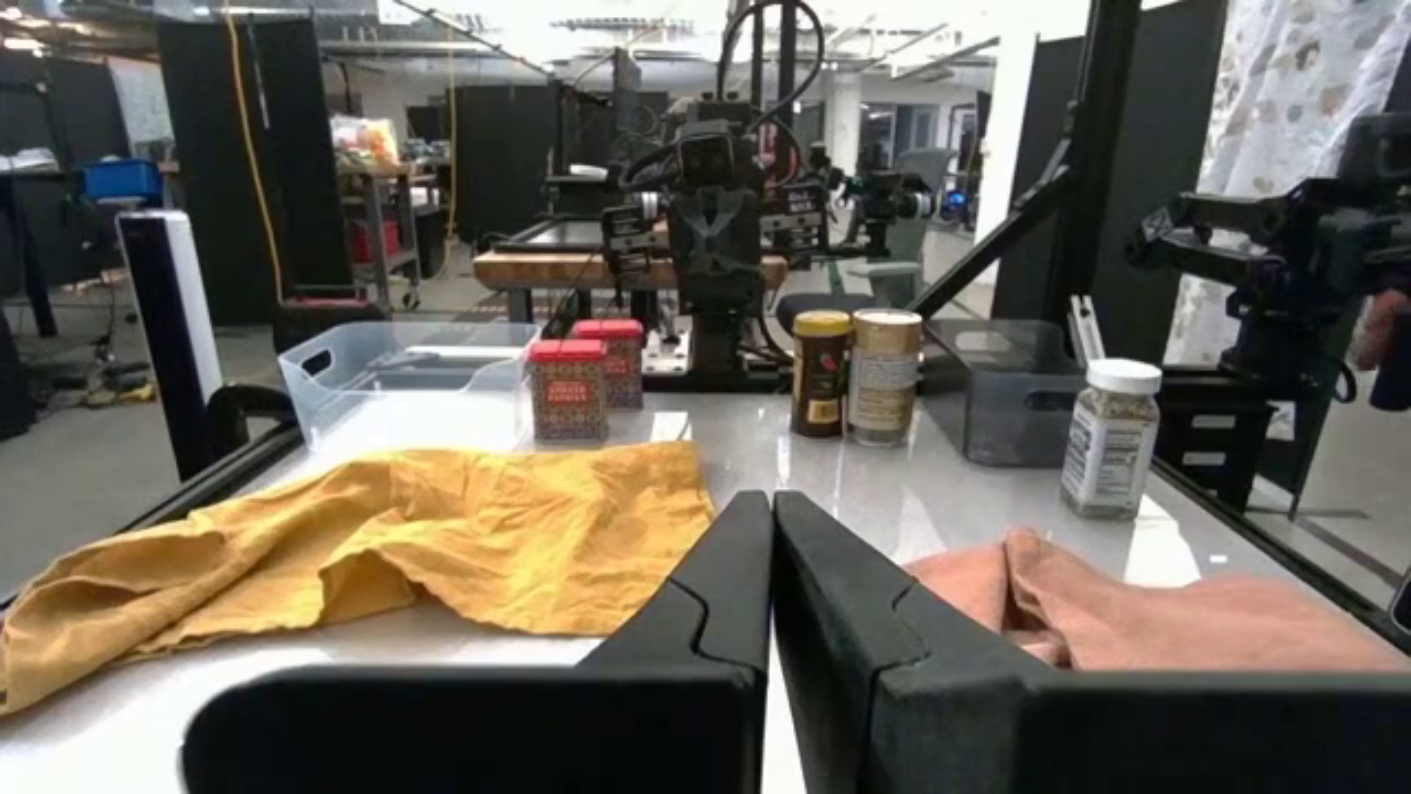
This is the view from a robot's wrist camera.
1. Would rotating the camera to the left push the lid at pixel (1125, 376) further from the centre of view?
yes
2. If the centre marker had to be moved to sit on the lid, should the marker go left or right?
right
